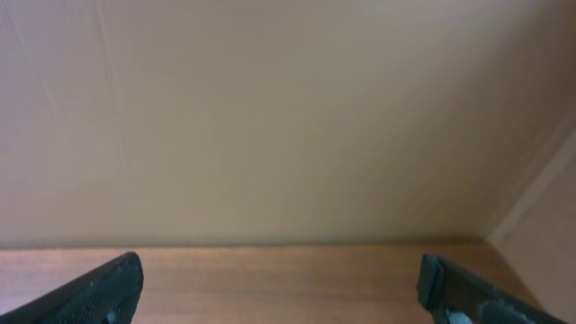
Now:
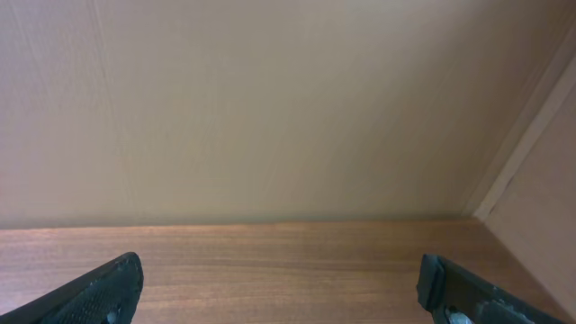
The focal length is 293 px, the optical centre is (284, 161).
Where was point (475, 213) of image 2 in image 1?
[488, 238]
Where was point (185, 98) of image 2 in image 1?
[193, 127]
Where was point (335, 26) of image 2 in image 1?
[352, 58]
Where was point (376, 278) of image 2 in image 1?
[383, 309]
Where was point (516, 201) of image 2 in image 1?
[532, 232]
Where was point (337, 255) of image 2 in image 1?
[344, 282]
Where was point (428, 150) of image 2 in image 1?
[443, 178]
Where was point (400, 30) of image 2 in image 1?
[422, 62]
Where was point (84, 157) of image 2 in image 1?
[91, 180]
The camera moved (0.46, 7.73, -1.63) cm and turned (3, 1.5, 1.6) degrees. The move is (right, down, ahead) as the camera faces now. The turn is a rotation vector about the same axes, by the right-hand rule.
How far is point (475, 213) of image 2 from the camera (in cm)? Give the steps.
Match in image 1: (488, 238)
Lens distortion: small
Without the rotation = (488, 238) rotated by (-3, -1.5, -1.6) degrees = (482, 247)
Disparity in y = 247 − 213 = 34 px
Pixels from centre = 247 − 161 = 86 px
Depth = (focal length × move down − pixels from centre × move ahead) ÷ disparity = (293 × 7.73 − 86 × (-1.63)) ÷ 34 = (2264.89 − (-140.18)) ÷ 34 = 2405.07 ÷ 34 = 70.7 cm
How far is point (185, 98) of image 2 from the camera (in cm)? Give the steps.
Match in image 1: (193, 127)
Lens distortion: small
Without the rotation = (193, 127) rotated by (-3, -1.5, -1.6) degrees = (184, 145)
Disparity in y = 145 − 98 = 47 px
Pixels from centre = 145 − 161 = -16 px
Depth = (focal length × move down − pixels from centre × move ahead) ÷ disparity = (293 × 7.73 − (-16) × (-1.63)) ÷ 47 = (2264.89 − 26.08) ÷ 47 = 2238.81 ÷ 47 = 47.6 cm
